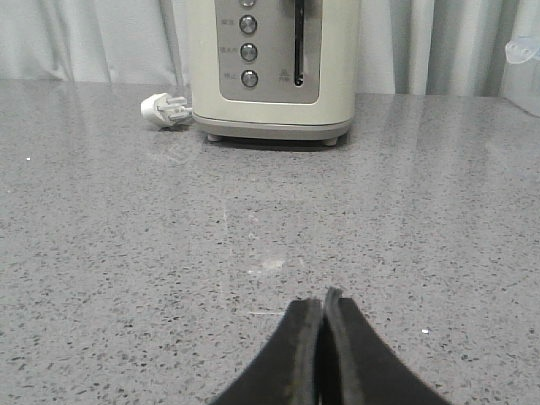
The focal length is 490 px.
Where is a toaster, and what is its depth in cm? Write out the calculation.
Position in the image: (272, 62)
Edges: (191, 72), (355, 72)
Span in pixels = 355 - 191 = 164 px
Actual span ≈ 13.9 cm
Depth = focal length · actual span / span in pixels = 490 · 13.9 / 164 = 41.5 cm
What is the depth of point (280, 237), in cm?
29.9
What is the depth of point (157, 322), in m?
0.226
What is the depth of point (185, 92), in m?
0.630
